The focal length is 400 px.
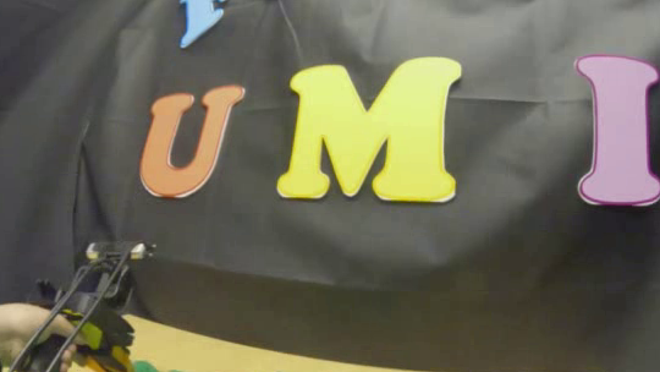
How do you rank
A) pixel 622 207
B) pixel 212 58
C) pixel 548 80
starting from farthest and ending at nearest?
1. pixel 212 58
2. pixel 548 80
3. pixel 622 207

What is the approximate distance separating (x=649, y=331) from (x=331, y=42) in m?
0.923

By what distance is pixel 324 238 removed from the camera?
708 mm

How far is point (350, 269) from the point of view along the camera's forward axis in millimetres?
676

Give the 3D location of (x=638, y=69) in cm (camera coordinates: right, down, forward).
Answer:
(54.0, -27.7, 53.0)

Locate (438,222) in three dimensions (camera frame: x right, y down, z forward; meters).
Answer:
(0.180, 0.068, 0.633)

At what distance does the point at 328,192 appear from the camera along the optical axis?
73.4cm

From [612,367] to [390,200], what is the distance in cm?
54.3

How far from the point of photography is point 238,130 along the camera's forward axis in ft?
2.850

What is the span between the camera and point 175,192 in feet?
2.912

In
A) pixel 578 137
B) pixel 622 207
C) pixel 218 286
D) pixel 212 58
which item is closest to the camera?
pixel 622 207

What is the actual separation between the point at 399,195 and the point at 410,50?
1.140 feet

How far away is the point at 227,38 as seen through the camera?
0.984 metres

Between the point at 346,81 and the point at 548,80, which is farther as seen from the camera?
the point at 346,81

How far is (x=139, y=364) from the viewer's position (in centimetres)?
60.1

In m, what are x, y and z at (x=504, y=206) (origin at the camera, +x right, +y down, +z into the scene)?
(0.281, 0.034, 0.588)

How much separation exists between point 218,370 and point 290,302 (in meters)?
0.207

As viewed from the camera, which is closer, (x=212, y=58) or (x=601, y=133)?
(x=601, y=133)

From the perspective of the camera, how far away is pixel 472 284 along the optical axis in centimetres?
59.7

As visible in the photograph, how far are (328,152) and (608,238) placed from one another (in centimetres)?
53.9

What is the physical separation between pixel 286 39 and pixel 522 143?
0.620 m

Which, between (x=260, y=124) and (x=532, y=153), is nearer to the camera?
(x=532, y=153)

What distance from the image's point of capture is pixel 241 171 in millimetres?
830
